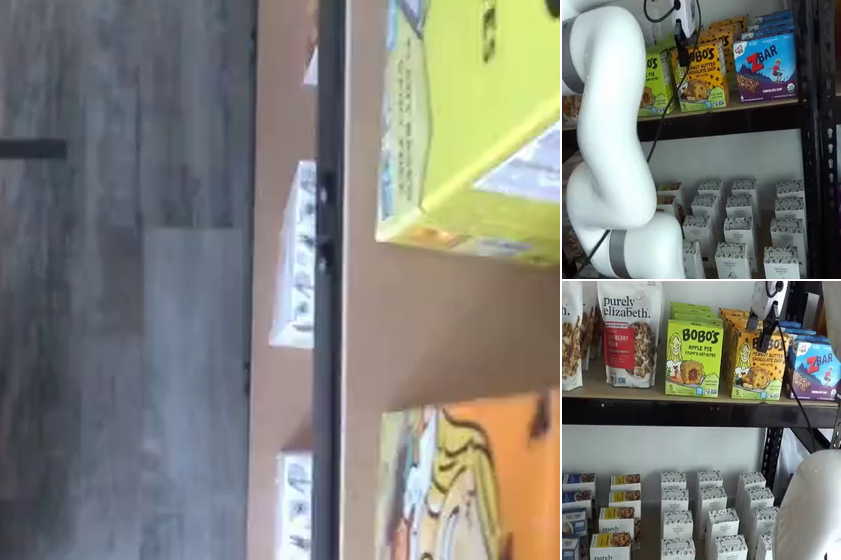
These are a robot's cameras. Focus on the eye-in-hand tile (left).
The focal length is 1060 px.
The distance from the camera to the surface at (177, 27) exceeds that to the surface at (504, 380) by 759 mm.
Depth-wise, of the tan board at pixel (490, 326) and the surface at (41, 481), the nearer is the tan board at pixel (490, 326).
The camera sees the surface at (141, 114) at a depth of 1023 mm.
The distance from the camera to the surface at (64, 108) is 1020 mm.
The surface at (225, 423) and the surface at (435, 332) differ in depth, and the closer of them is the surface at (435, 332).
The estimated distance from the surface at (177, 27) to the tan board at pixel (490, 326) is 813 mm.
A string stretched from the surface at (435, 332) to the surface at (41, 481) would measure 753 mm.
